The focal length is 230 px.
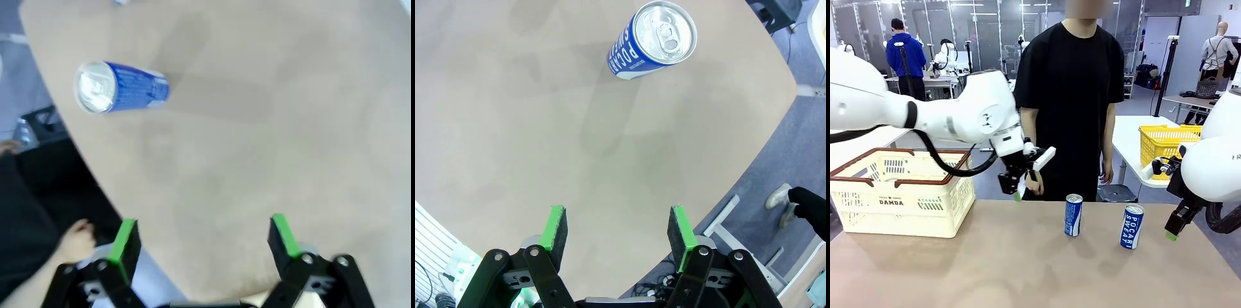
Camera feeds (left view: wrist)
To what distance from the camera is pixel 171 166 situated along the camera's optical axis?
341mm

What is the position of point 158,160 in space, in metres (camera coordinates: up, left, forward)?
(-0.004, 0.069, 0.344)

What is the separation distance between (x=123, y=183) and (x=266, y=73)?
27.7cm

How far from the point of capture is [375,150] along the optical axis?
264 millimetres

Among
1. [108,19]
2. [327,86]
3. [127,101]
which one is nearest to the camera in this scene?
[127,101]

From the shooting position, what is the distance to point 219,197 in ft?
1.102

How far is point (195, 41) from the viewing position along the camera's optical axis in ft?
0.948

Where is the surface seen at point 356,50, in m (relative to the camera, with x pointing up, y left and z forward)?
(0.142, -0.202, 0.239)

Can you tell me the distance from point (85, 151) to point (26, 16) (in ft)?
1.216

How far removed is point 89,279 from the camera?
8.3cm

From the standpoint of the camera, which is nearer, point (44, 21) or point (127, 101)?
point (127, 101)

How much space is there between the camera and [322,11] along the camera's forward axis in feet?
0.778

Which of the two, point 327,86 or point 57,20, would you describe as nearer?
point 327,86

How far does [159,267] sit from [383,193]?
1.326 feet

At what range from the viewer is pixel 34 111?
3.527 feet

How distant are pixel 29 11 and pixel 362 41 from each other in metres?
0.646

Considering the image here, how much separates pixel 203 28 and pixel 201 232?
0.995 ft

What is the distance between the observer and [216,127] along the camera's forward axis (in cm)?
31.2

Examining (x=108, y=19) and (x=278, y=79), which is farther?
(x=108, y=19)

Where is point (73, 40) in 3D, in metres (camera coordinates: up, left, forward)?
(0.210, 0.235, 0.331)

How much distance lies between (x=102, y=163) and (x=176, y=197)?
14.2 cm

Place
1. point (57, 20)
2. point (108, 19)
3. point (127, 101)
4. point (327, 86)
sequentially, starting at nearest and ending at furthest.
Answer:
point (127, 101)
point (327, 86)
point (108, 19)
point (57, 20)

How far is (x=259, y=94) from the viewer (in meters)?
0.288
